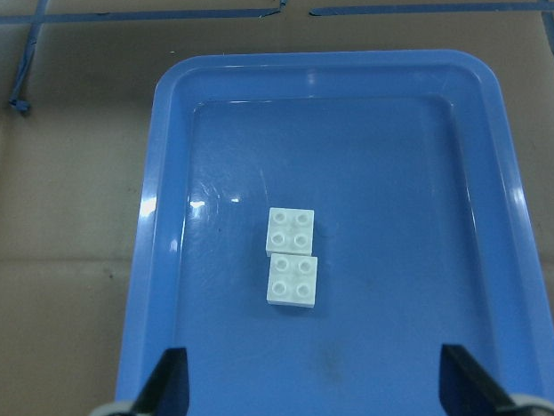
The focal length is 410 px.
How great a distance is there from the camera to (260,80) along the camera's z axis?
1.104 ft

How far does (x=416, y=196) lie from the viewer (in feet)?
1.026

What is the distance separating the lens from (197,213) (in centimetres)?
31.7

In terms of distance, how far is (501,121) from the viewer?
296 mm

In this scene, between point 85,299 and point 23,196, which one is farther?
point 23,196

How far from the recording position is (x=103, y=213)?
322 millimetres

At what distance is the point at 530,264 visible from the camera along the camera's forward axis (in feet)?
0.844

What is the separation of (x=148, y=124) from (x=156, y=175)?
73 millimetres

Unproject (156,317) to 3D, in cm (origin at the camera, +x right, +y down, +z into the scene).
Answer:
(-8.0, 7.3, 27.5)

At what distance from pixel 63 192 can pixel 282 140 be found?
7.06 inches

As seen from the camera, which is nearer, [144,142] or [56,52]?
[144,142]

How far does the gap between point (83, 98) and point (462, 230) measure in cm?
33.1

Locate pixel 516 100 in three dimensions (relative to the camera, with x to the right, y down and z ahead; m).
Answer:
(0.198, -0.089, 0.339)

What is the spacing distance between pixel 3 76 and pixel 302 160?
11.21 inches

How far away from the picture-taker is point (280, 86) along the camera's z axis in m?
0.341

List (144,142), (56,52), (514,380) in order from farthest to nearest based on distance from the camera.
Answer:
(56,52) > (144,142) > (514,380)

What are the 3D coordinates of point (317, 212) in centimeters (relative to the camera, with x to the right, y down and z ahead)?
(3.1, 0.3, 31.3)

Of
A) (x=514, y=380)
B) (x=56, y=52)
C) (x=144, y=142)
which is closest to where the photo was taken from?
(x=514, y=380)

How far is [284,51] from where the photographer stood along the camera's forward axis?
368 mm

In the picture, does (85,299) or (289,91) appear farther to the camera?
(289,91)

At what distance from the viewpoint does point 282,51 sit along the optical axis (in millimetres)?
368

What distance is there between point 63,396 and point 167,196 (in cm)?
15.1
